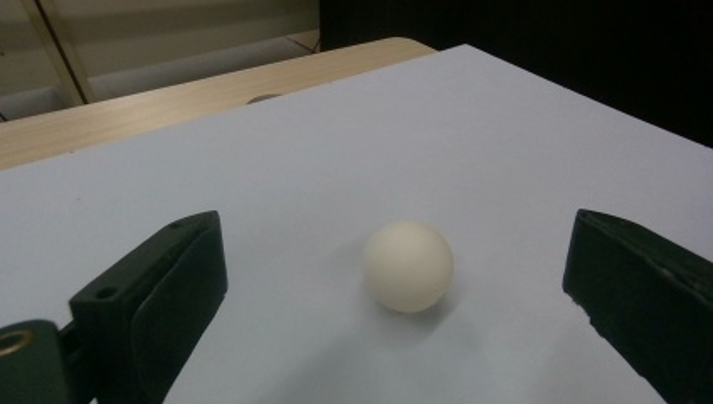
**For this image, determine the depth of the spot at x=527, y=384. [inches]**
Around 5.8 in

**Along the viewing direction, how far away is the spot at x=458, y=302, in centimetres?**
Around 17.2 cm

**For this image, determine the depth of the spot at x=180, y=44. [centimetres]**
Around 122.4 cm

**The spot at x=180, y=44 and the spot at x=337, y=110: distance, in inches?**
Around 47.0 in

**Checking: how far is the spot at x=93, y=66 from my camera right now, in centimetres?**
Around 111.6 cm

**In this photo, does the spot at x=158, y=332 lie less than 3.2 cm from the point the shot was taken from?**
No

